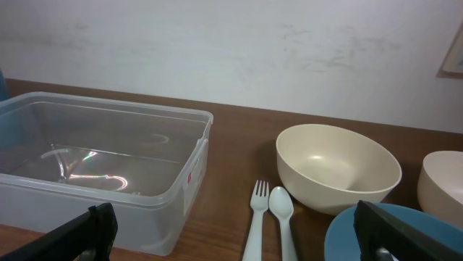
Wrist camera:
Q1. Which side of the photo is the blue bowl seen at <341, 245> not on, left or right?
1: left
2: right
A1. 1

Q2. Sweeping your eyes across from the left edge, would the container seen at <94, 151> be seen after or before the midpoint?
1: before
2: after
A2. 1

